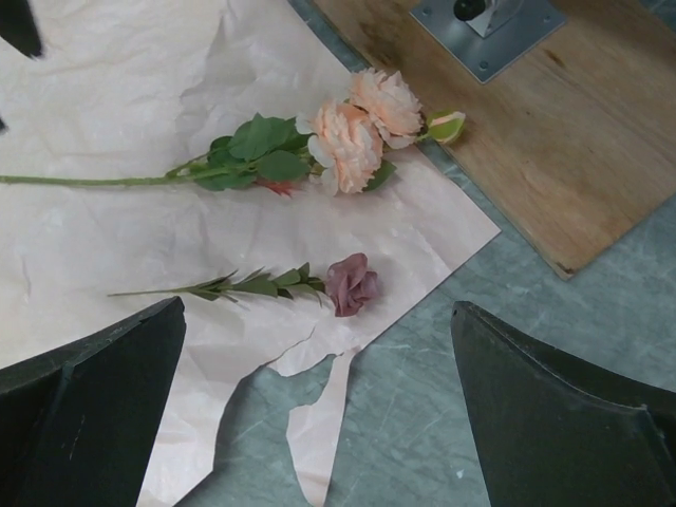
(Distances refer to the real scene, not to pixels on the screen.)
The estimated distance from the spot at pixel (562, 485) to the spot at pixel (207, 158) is 38.4 cm.
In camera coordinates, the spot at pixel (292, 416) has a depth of 35.9 cm.
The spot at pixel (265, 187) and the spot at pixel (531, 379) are 34.0 cm apart.
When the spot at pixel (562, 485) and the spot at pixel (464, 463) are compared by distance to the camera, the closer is the spot at pixel (562, 485).
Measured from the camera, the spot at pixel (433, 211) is 38.9 cm away.
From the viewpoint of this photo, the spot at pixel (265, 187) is 40.3 cm away.
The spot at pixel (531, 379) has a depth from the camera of 8.9 cm.
